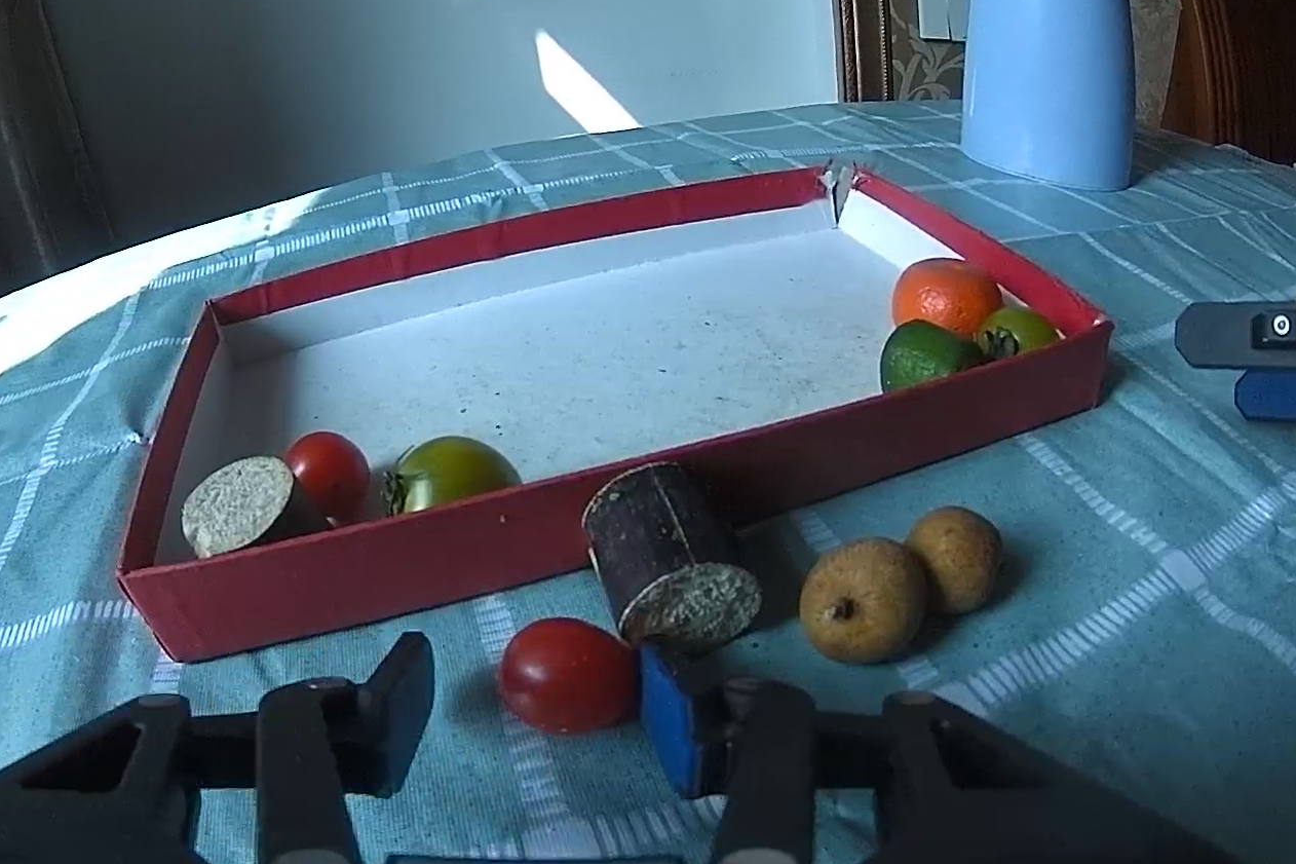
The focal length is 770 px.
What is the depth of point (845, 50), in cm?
86.3
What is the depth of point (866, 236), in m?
0.339
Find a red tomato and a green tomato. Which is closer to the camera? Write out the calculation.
Red tomato: at (566, 673), depth: about 14.9 cm
Green tomato: at (446, 468), depth: about 18.6 cm
Compare the depths: 14.9 < 18.6
Closer to the camera: red tomato
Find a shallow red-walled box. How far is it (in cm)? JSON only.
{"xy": [754, 247], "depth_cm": 34.9}
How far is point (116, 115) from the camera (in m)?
1.021
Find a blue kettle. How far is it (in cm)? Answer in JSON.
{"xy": [1051, 37], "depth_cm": 37.5}
